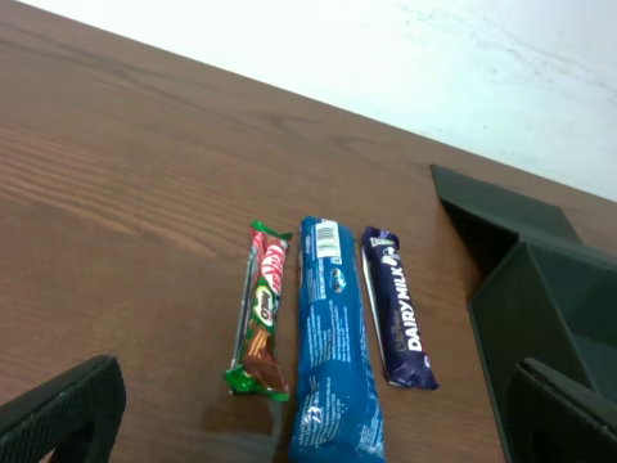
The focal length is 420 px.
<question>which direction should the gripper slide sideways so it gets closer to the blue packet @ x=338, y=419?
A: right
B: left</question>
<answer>A</answer>
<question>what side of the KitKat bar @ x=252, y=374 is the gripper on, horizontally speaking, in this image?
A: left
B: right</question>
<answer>B</answer>
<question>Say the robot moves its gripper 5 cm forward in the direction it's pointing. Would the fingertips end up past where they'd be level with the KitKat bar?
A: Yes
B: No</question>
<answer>B</answer>
